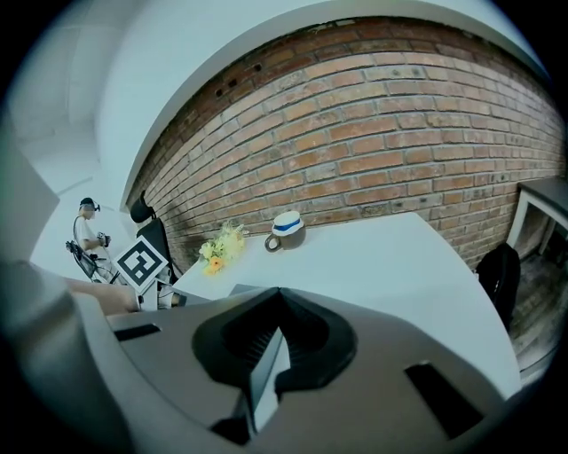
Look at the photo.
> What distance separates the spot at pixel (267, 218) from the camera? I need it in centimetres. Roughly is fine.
Somewhere near 62 cm.
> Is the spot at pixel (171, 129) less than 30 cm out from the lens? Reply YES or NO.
NO
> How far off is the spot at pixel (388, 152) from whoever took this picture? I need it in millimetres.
I'd say 350 mm.
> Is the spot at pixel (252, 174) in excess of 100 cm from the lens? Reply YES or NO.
NO
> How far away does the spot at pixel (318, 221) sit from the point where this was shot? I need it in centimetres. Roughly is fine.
Depth: 55 cm.
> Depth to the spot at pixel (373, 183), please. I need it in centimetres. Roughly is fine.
42 cm or so.
